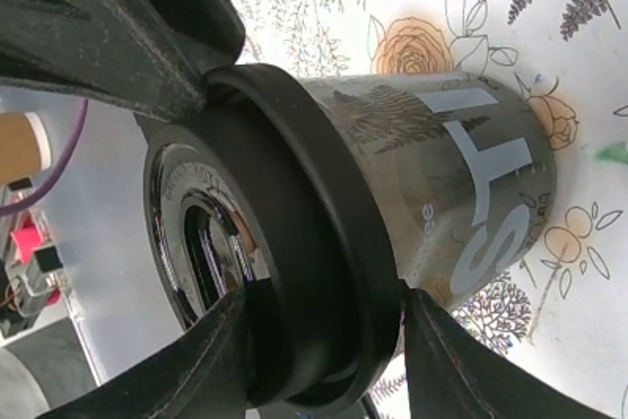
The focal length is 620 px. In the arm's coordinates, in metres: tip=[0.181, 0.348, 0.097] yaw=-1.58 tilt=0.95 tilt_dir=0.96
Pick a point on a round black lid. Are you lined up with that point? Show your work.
Round black lid: pixel (306, 232)
Going straight down, the gripper lands at: (534, 214)
Error right in the image ≈ 0.013 m (measured in the arm's xy plane; from this camera angle, the point appears left of the landing spot)
Error up in the image ≈ 0.028 m (measured in the arm's xy plane; from this camera angle, the point appears below the landing spot)
Image right, in the arm's axes = (cos(yaw), sin(yaw)) = (cos(-1.58), sin(-1.58)) = (-0.009, -1.000)
Image up, in the arm's axes = (-sin(yaw), cos(yaw)) = (1.000, -0.009)
Move = error right × image right + error up × image up = 0.013 × (-0.009, -1.000) + 0.028 × (1.000, -0.009) = (0.028, -0.013) m
Goal = tip + move = (0.181, 0.348) + (0.028, -0.013) = (0.209, 0.335) m
Distance to move = √(0.028² + (-0.013)²) = 0.031 m
Lined up (within 0.02 m)? 0.031 ≥ 0.02, so no
